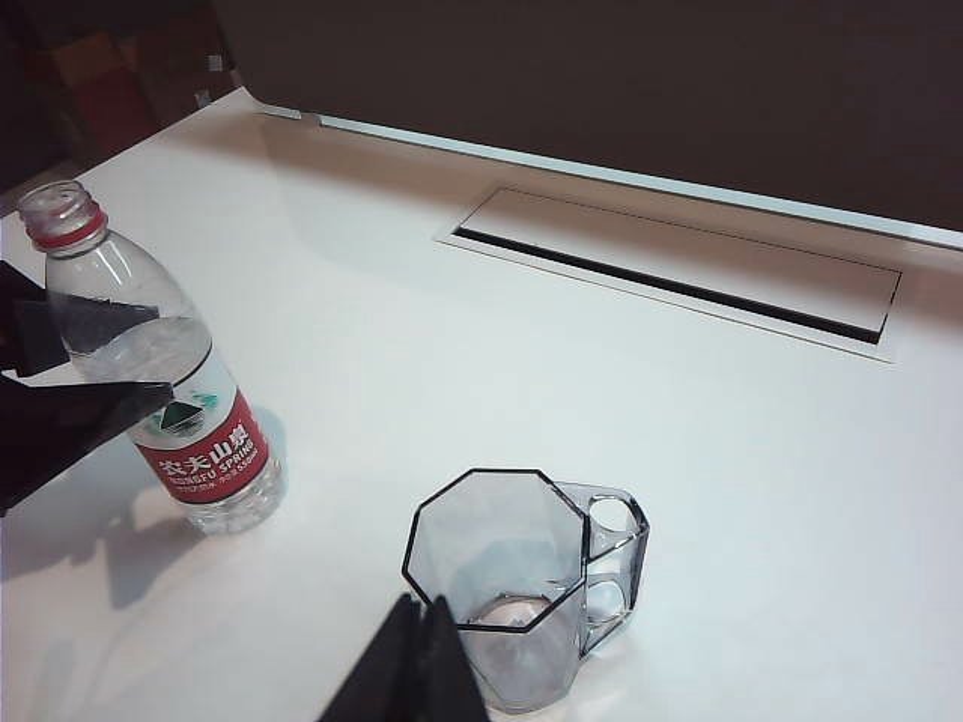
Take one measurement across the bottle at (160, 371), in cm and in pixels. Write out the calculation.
True span ~ 22.9 cm
Edges: (28, 192), (267, 515)
Apparent span = sqrt((267 - 28)**2 + (515 - 192)**2) = 402 px
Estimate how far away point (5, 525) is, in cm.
46.3
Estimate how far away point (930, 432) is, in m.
0.43
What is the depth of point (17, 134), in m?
2.26
